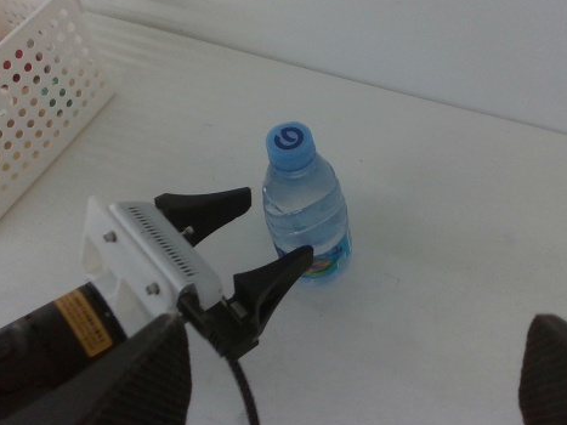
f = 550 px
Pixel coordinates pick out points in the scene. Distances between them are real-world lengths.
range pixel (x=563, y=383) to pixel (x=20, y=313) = 50 cm
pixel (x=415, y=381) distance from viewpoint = 42 cm
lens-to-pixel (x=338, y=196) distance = 41 cm
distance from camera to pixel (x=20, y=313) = 50 cm
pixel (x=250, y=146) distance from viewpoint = 58 cm
